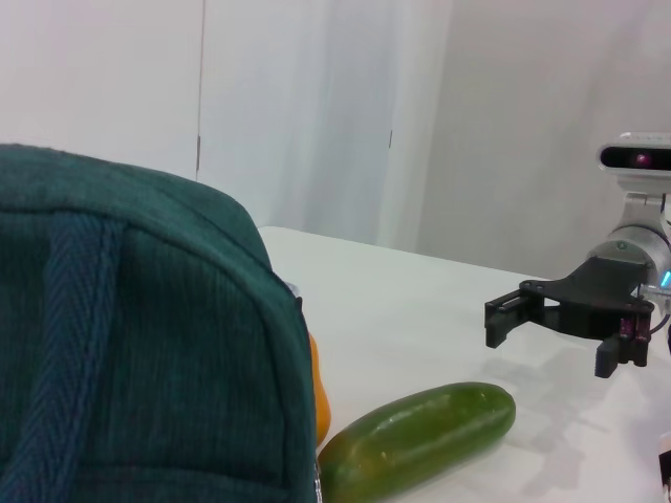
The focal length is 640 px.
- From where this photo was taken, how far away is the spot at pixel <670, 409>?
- I'd estimate 48.3 cm.
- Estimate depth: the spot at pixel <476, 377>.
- It's about 50.2 cm away.
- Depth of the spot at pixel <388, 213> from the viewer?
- Depth: 147.4 cm.
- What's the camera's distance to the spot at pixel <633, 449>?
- It's about 42.0 cm away.
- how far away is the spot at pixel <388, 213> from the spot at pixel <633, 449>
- Around 107.9 cm, point to point.
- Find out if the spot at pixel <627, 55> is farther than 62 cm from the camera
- yes
